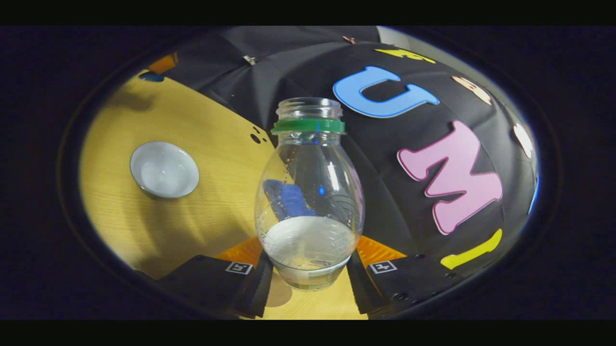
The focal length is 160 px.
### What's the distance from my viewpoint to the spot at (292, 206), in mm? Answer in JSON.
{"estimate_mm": 78}

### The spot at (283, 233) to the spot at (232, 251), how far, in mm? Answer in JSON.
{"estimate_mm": 54}

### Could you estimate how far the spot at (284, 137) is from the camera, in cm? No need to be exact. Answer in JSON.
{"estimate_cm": 8}

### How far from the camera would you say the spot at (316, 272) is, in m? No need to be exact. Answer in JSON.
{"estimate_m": 0.09}

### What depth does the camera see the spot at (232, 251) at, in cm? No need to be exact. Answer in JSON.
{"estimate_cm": 9}

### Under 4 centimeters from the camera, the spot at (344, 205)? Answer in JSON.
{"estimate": false}

